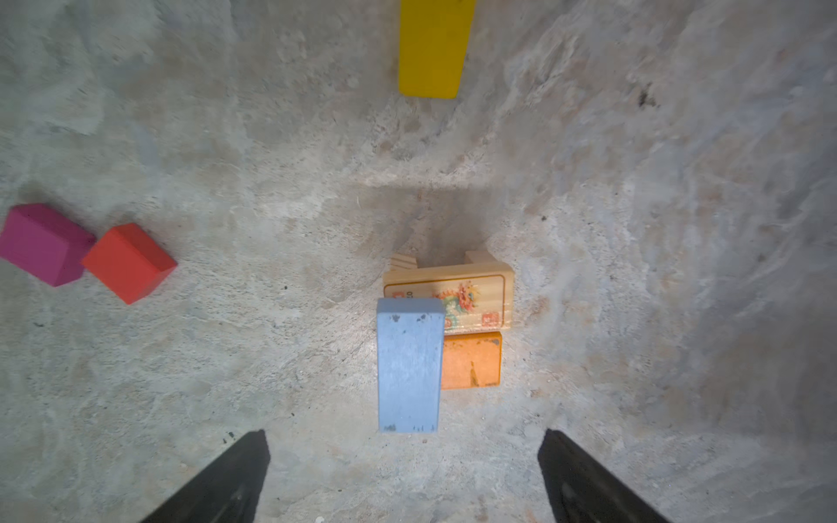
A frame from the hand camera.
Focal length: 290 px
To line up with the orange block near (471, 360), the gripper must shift right.
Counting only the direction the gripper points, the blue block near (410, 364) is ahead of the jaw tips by 3.8 cm.
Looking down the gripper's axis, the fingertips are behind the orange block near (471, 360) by 5.2 cm.
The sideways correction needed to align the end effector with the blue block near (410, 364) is 0.4 cm to the right.
